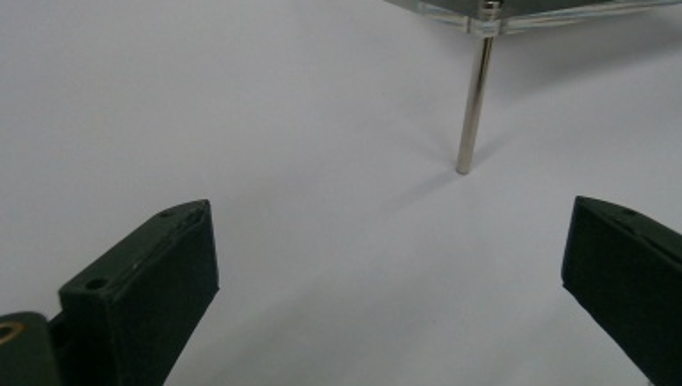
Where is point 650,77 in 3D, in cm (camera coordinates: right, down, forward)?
(18.3, -6.8, 22.2)

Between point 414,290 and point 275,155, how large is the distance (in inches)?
3.31

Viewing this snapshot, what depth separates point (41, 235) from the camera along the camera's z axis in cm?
14.2

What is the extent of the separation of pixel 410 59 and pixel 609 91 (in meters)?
0.113

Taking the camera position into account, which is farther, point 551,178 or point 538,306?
point 551,178

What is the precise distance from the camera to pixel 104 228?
14.5 cm

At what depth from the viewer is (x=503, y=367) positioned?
0.379 feet

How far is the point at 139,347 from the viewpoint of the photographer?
63 millimetres

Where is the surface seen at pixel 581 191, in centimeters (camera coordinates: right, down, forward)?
(10.3, -0.1, 16.3)

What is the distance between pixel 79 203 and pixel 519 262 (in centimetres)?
16.9

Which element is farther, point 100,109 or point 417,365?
point 100,109

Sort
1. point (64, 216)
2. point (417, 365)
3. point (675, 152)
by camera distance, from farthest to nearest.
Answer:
1. point (675, 152)
2. point (64, 216)
3. point (417, 365)

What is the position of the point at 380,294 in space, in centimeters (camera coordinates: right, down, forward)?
(1.3, 3.4, 13.0)

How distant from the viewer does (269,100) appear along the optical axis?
197 mm

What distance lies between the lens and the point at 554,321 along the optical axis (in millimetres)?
125

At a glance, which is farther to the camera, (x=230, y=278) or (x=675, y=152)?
(x=675, y=152)

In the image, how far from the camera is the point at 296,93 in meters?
0.202

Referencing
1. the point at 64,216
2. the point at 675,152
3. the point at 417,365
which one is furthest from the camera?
the point at 675,152

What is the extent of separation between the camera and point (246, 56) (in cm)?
22.2

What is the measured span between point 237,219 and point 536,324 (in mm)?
111

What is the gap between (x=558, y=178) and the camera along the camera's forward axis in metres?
0.167

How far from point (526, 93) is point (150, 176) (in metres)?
0.193

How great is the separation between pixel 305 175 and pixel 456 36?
0.500 ft
